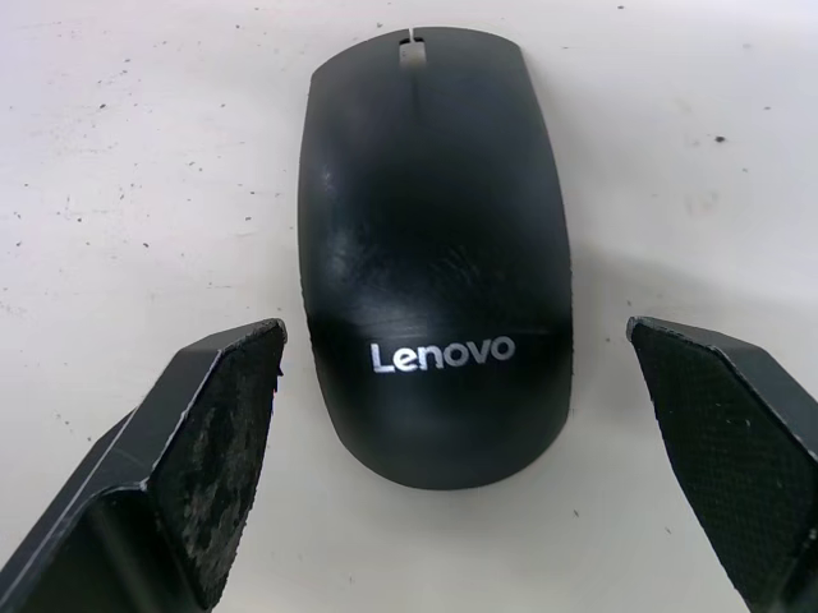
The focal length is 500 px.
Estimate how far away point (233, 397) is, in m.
0.075
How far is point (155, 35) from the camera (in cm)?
14.7
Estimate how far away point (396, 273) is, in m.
0.095
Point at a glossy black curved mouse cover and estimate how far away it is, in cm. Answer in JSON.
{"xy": [432, 236], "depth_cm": 9.6}
